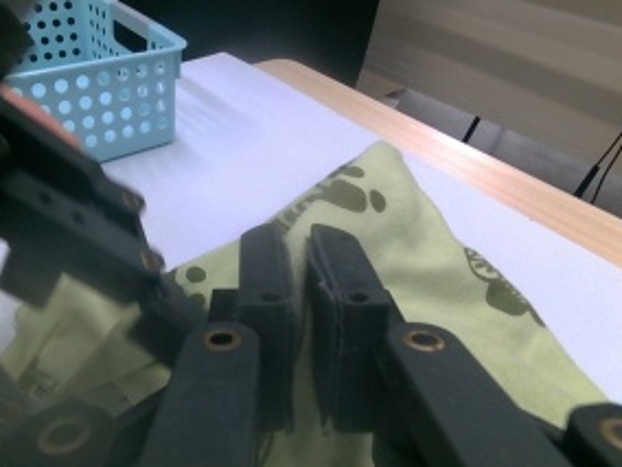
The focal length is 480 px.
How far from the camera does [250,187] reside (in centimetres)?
36.2

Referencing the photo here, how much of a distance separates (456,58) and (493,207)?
121.8 centimetres

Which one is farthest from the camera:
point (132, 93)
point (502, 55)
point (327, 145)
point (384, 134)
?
point (502, 55)

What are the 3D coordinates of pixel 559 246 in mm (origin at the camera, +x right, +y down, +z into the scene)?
(171, 9, 352)

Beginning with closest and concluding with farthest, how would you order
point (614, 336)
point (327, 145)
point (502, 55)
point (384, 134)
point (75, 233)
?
point (75, 233) → point (614, 336) → point (327, 145) → point (384, 134) → point (502, 55)

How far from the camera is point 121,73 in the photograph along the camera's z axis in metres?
0.331

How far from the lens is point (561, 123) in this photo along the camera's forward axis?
134.6 centimetres

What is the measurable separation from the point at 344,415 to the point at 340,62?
51.78 inches

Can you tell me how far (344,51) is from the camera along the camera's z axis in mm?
1285

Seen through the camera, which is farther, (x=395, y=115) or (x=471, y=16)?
(x=471, y=16)

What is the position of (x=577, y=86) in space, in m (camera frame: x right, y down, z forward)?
(0.665, -0.371, 1.282)

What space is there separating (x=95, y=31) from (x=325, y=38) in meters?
0.848

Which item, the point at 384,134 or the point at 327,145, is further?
the point at 384,134

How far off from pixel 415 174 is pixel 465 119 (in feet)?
5.700

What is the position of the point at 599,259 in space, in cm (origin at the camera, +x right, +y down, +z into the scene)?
(19.3, 1.8, 34.6)

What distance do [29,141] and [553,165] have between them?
6.416 ft

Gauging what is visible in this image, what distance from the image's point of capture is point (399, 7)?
4.898 feet

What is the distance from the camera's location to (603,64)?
1.227 meters

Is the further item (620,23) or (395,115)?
(620,23)

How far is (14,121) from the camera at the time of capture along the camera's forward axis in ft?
0.412

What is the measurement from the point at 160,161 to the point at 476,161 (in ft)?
0.975

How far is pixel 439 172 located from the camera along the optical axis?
1.352 feet

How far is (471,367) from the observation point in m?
0.066
